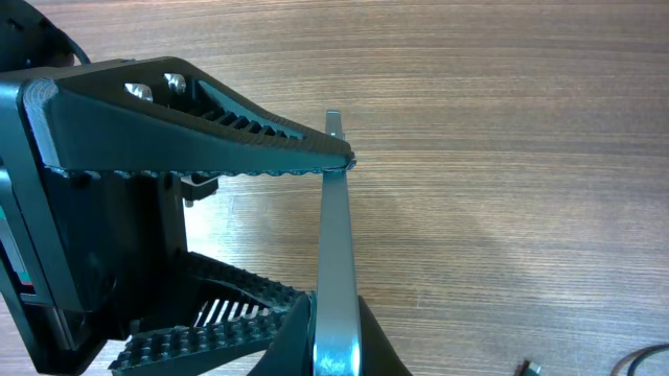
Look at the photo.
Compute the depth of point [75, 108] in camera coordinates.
3.1 inches or so.
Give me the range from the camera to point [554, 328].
11.8 inches.
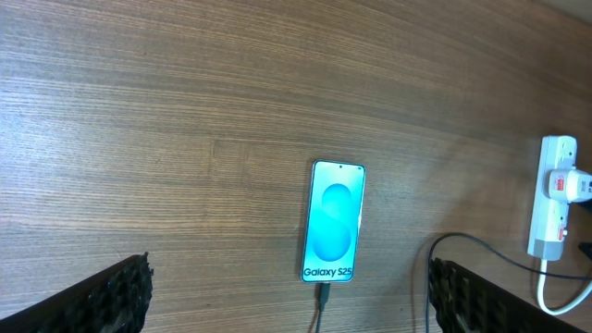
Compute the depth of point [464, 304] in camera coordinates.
3.2 inches or so.
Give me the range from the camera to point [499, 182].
18.7 inches.
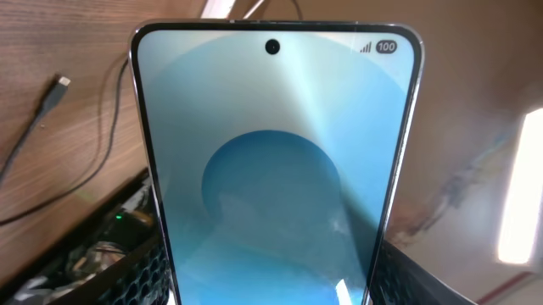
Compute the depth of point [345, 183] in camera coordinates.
3.2 inches or so.
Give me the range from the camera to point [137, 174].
22.7 inches.
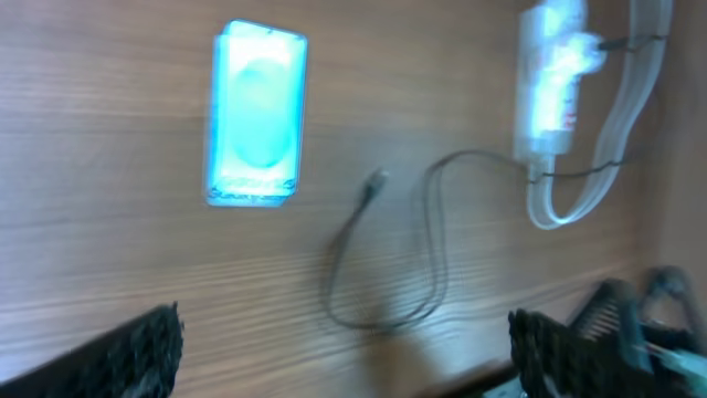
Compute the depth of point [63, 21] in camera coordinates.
9.8 inches or so.
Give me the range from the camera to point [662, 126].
26.9 inches.
